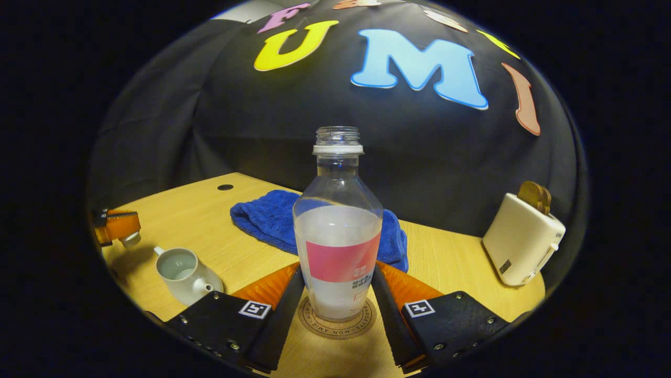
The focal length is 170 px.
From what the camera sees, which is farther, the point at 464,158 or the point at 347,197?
the point at 464,158

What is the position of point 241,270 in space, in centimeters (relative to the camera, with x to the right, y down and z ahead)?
(-14.1, 12.9, 19.9)

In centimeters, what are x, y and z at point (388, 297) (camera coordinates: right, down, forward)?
(3.3, 7.4, 8.3)

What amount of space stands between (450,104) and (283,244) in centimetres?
52.1

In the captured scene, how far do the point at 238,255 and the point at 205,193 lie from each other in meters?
0.376

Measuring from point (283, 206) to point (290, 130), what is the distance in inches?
11.78

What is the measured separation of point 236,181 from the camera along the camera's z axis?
601 millimetres

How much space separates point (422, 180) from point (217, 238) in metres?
0.493

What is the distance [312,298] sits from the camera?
11.9 cm

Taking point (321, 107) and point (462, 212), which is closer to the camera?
point (462, 212)

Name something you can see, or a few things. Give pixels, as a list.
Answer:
- coaster (337,324)

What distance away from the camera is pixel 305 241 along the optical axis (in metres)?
0.094

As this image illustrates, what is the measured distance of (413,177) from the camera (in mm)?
400

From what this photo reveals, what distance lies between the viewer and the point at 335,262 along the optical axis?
0.090 metres

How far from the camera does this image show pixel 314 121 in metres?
0.453

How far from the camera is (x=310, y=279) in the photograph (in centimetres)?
10.5

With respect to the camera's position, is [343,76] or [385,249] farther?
[343,76]

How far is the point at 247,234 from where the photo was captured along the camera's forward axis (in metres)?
0.291
